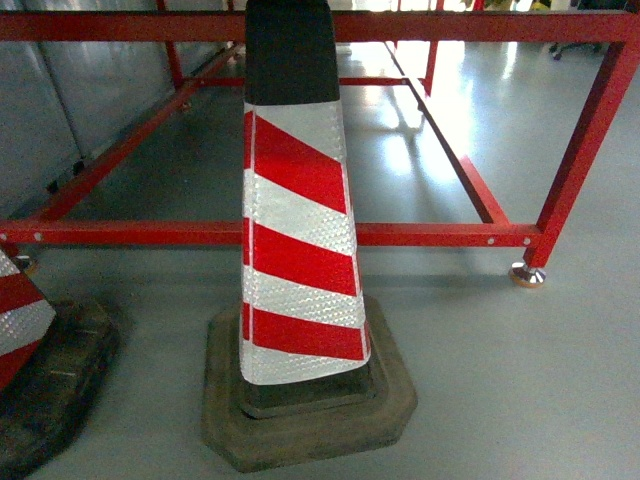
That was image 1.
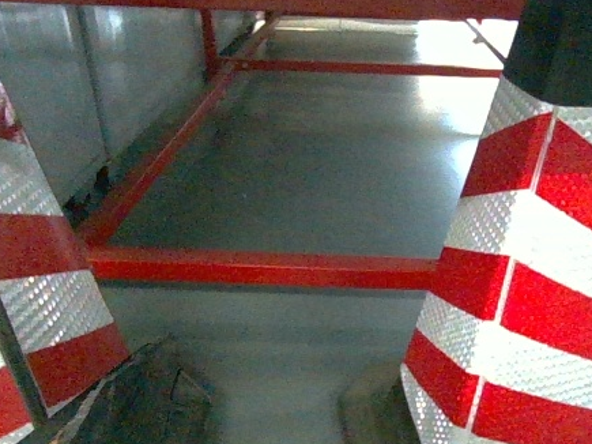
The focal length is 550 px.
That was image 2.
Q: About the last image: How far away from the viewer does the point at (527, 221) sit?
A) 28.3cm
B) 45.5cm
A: B
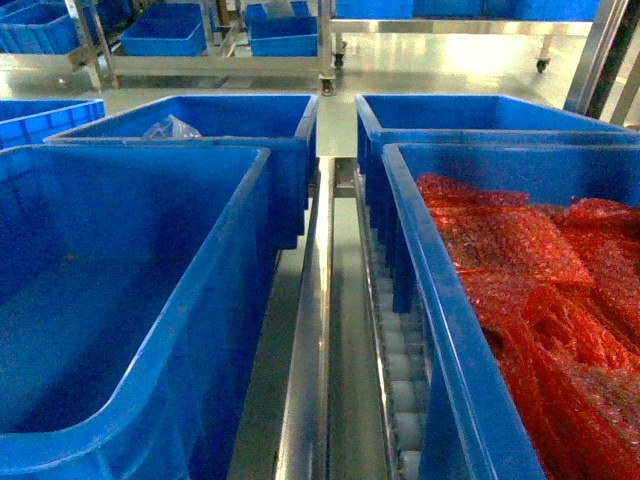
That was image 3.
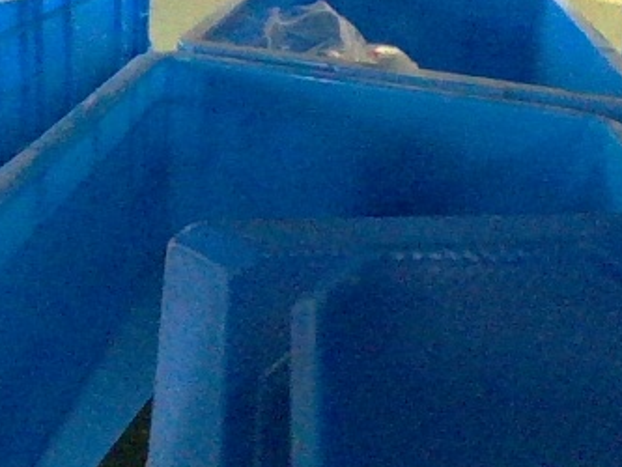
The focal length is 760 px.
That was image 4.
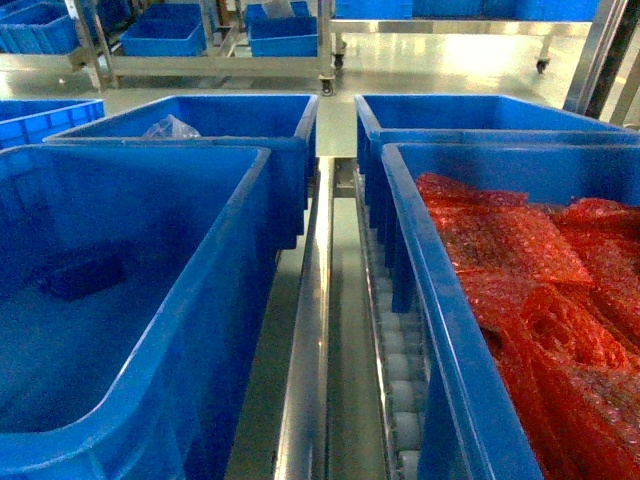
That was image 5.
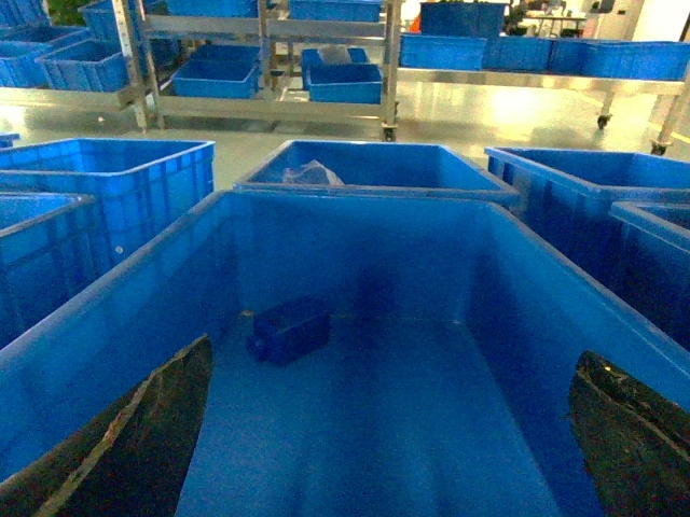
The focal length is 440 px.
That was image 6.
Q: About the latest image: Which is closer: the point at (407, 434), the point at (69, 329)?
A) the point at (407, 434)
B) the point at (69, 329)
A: B
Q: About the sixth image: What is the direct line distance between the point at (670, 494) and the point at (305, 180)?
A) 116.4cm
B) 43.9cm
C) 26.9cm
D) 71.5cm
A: D
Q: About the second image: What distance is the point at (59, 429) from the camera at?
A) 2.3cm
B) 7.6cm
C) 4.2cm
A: B
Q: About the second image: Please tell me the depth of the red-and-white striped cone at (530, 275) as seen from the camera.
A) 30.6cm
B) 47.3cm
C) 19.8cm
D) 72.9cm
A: B
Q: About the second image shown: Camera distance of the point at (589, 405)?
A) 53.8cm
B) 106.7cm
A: A
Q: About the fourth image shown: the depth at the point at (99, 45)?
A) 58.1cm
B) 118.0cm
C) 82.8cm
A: C
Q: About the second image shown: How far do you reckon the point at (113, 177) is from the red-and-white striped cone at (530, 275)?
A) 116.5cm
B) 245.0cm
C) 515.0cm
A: A
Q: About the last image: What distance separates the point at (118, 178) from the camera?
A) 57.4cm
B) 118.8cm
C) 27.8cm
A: A
